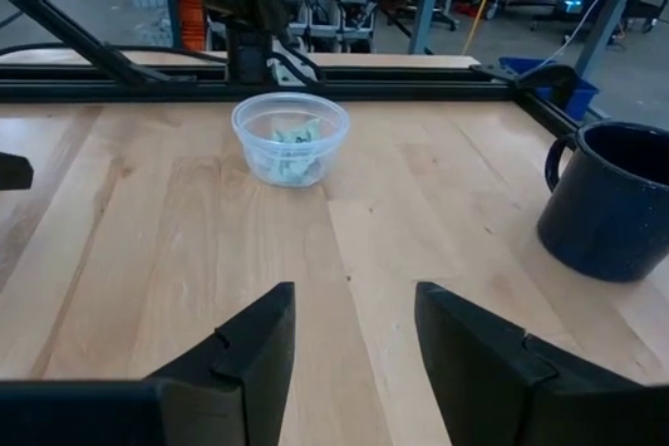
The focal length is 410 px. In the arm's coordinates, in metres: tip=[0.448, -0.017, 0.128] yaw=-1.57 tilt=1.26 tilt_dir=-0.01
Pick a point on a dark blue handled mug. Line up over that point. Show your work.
Dark blue handled mug: pixel (620, 195)
Going straight down, the gripper lands: below the picture
Error right in the picture ≈ 0.197 m
Error up in the picture ≈ 0.151 m
Picture right, in the arm's axes = (cos(yaw), sin(yaw)) = (cos(-1.57), sin(-1.57)) = (0.001, -1.000)
Picture up, in the arm's axes = (-sin(yaw), cos(yaw)) = (1.000, 0.001)
Move = error right · picture right + error up · picture up = 0.197 · (0.001, -1.000) + 0.151 · (1.000, 0.001) = (0.151, -0.197) m
Goal = tip + move = (0.448, -0.017) + (0.151, -0.197) = (0.599, -0.214) m
Length of the move = √(0.151² + (-0.197)²) = 0.248 m
Lined up before moving (within 0.02 m)? 0.248 ≥ 0.02, so no
